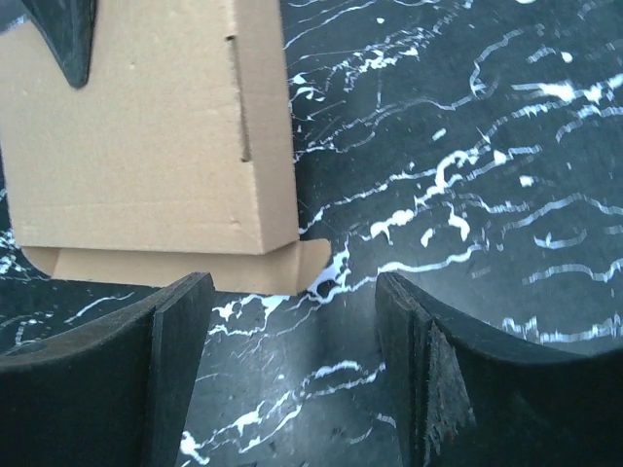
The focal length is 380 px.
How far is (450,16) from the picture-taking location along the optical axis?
0.268 m

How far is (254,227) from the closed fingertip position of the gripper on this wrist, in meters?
0.033

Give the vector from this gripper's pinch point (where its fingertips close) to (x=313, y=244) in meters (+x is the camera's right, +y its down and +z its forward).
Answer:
(0.009, -0.013, 0.047)

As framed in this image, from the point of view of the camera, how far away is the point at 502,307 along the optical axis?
21.3 cm

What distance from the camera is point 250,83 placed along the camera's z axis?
0.160 metres

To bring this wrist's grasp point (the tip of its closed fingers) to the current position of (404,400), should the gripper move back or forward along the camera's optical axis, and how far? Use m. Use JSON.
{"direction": "back", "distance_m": 0.030}

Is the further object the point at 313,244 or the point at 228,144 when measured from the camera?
the point at 313,244

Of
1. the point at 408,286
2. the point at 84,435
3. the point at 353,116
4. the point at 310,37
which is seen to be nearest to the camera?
the point at 84,435

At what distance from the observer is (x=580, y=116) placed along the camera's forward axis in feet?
0.760

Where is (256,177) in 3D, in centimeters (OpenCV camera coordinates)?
(-2.4, -2.5, 16.4)

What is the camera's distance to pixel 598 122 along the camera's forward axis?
0.229 m

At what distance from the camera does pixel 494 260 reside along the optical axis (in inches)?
8.66

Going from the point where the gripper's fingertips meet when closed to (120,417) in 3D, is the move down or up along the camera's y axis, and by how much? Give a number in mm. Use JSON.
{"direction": "down", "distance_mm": 21}

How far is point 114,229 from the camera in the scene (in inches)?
8.33

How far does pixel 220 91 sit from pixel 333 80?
0.135 metres

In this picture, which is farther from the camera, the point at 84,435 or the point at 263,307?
the point at 263,307

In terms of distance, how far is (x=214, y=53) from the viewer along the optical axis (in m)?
0.157

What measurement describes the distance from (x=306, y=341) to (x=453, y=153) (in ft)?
0.486

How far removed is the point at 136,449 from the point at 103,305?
202mm

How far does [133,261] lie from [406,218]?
0.176m

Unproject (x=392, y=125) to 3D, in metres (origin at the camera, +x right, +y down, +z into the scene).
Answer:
(0.053, -0.074, 0.254)

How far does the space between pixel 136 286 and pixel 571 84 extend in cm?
31.2

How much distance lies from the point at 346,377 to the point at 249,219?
0.368 feet

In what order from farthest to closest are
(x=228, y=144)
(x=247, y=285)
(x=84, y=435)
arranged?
(x=247, y=285) > (x=228, y=144) > (x=84, y=435)

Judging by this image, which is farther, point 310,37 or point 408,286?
point 310,37

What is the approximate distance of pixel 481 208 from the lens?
229 millimetres

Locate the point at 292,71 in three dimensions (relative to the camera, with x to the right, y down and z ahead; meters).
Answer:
(-0.015, -0.122, 0.281)
